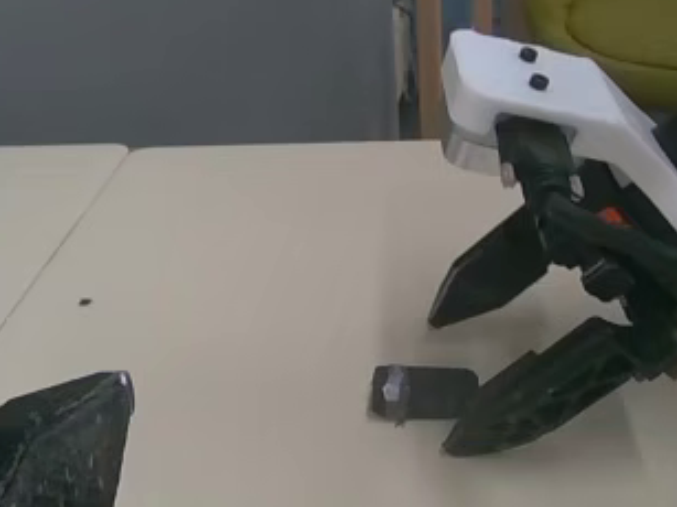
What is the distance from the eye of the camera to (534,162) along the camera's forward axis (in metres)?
0.231

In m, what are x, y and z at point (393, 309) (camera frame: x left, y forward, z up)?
(-0.025, 0.396, -0.026)

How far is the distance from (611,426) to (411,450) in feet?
0.241

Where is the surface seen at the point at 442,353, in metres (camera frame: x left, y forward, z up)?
(-0.043, 0.362, -0.042)

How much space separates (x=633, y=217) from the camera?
0.846ft

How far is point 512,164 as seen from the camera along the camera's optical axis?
0.237m

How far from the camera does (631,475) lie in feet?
0.957

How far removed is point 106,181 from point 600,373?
1.287 ft

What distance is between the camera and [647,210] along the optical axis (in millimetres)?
255

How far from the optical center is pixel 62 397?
8.8cm

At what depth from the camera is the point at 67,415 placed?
8.3cm

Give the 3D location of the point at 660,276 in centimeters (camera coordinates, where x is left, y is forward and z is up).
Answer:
(-9.1, 24.5, -0.7)

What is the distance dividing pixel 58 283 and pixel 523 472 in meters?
0.275

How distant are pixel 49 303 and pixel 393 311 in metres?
0.179

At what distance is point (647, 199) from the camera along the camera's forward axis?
0.253 m

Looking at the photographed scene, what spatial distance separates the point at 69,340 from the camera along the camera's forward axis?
1.363 feet
